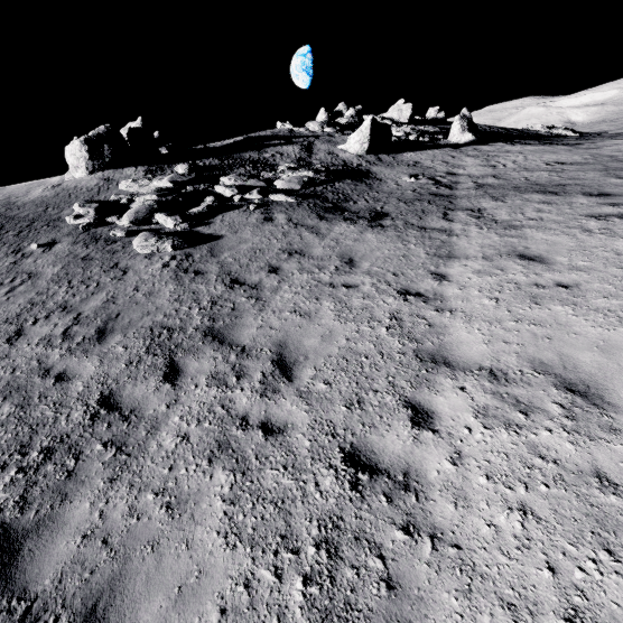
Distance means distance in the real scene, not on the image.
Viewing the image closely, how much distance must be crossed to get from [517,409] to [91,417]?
6043 mm

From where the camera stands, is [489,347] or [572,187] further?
[572,187]

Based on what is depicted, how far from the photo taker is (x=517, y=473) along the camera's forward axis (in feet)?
12.1

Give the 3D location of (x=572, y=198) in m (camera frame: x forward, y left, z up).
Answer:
(10.61, -7.73, 3.34)

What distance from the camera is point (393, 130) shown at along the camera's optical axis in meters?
28.3

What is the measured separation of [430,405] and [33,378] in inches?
268

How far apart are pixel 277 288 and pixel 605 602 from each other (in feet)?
23.6

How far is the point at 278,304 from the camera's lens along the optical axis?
25.9ft

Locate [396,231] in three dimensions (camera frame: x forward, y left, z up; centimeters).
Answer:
(1083, -256, 242)

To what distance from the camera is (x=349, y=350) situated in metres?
6.10

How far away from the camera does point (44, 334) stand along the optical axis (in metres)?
7.66

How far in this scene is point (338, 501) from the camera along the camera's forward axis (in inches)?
151

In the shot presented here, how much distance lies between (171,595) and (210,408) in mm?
2427

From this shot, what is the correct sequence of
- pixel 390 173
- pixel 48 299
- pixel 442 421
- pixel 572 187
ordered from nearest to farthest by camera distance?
pixel 442 421, pixel 48 299, pixel 572 187, pixel 390 173

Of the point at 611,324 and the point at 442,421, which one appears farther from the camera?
the point at 611,324

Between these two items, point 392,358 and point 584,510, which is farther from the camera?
point 392,358

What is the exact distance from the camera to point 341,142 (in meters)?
24.5

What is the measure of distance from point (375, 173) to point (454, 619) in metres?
18.3

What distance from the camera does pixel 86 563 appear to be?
368 centimetres

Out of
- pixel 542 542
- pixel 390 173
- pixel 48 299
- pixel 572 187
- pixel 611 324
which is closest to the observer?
pixel 542 542

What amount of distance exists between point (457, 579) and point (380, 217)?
10667 mm

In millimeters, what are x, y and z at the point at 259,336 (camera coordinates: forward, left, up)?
(6902, 999, -485)

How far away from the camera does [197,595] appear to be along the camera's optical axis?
3.27 metres
